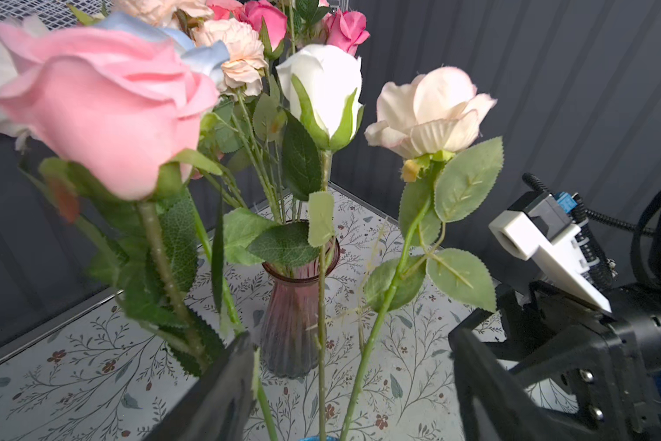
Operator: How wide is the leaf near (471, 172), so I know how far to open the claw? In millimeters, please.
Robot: 34 mm.
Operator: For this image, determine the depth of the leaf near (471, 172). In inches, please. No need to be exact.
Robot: 8 in.
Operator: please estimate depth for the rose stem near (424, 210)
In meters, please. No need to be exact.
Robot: 0.20 m.
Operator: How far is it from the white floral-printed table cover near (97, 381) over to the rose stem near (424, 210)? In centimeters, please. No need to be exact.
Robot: 51 cm.
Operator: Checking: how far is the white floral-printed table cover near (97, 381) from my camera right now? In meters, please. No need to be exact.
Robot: 0.41 m.
